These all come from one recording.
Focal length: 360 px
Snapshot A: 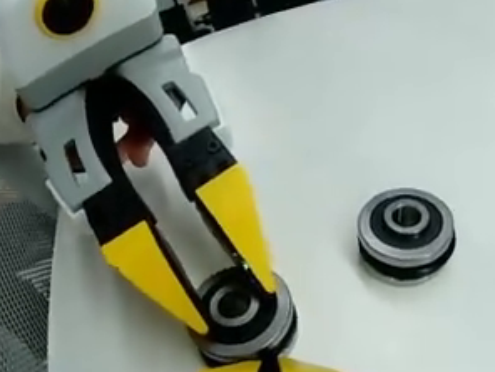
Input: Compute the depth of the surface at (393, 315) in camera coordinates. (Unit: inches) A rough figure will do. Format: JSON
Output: {"answer_in": 5}
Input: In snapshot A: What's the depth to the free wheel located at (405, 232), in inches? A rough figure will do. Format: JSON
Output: {"answer_in": 5}
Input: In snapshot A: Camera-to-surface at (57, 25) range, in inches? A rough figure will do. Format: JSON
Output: {"answer_in": 5}
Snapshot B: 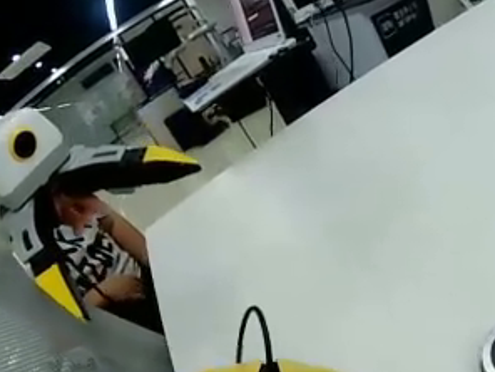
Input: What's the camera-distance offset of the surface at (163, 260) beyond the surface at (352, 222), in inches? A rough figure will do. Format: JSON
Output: {"answer_in": 5}
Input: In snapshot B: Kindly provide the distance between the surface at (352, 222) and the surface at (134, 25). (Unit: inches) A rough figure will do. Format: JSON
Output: {"answer_in": 222}
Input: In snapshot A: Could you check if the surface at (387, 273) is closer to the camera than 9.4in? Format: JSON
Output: {"answer": true}
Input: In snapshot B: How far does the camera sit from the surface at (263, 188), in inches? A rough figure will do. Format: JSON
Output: {"answer_in": 18}
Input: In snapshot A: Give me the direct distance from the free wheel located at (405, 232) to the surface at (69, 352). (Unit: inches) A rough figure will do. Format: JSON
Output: {"answer_in": 6}
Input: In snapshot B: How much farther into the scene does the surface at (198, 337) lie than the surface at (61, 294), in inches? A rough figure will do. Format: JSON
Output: {"answer_in": 3}
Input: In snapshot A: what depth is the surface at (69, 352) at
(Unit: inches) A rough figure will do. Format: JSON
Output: {"answer_in": 6}
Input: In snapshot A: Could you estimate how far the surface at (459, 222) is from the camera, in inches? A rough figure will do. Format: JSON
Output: {"answer_in": 6}
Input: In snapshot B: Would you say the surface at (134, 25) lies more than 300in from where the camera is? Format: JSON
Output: {"answer": false}
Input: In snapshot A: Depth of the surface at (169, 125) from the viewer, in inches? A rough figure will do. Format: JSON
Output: {"answer_in": 6}
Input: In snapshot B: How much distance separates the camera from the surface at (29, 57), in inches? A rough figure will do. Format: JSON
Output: {"answer_in": 166}
